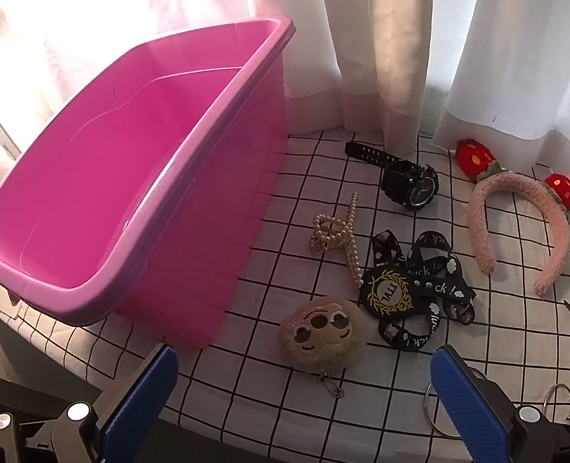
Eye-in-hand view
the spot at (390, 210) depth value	0.354 m
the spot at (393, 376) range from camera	0.252 m
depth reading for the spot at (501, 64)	0.241 m
